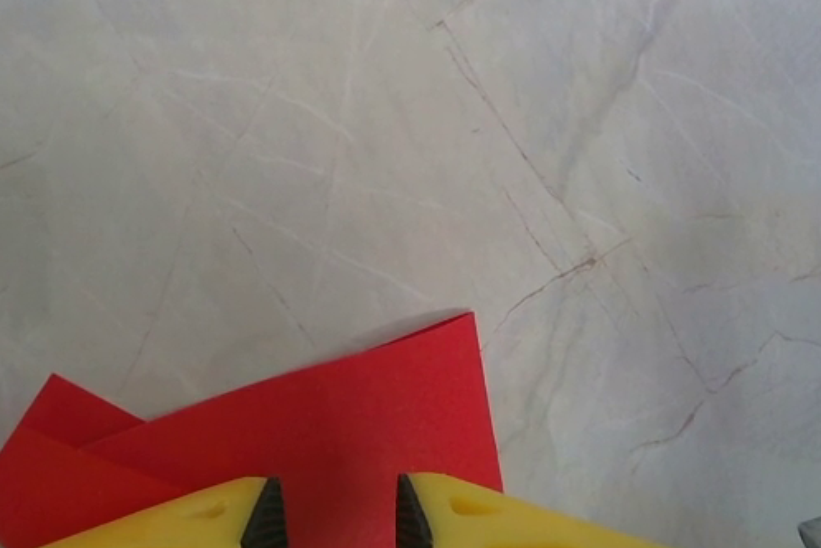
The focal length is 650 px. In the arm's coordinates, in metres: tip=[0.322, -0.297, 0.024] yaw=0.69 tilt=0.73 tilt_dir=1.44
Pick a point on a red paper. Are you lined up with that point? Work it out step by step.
Red paper: at (333, 428)
Spot straight below the gripper: (310, 493)
Error right in the picture: about 0.004 m
Error up in the picture: about 0.010 m
Picture right, in the arm's axes = (cos(yaw), sin(yaw)) = (cos(0.69), sin(0.69)) = (0.771, 0.637)
Picture up, in the arm's axes = (-sin(yaw), cos(yaw)) = (-0.637, 0.771)
Move = error right * picture right + error up * picture up = 0.004 * (0.771, 0.637) + 0.010 * (-0.637, 0.771) = (-0.003, 0.010) m
Goal = tip + move = (0.322, -0.297) + (-0.003, 0.010) = (0.319, -0.287) m
Length of the move = sqrt((-0.003)^2 + 0.010^2) = 0.010 m
Lined up (within 0.02 m)? 0.010 < 0.02, so yes
